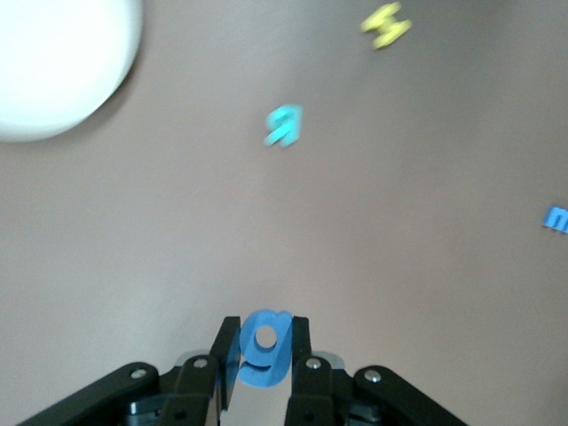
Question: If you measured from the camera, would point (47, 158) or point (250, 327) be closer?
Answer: Point (250, 327)

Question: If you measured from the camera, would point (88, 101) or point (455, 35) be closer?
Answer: Point (88, 101)

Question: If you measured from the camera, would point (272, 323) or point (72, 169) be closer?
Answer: Point (272, 323)

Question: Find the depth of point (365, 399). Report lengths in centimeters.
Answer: Around 10.5 centimetres

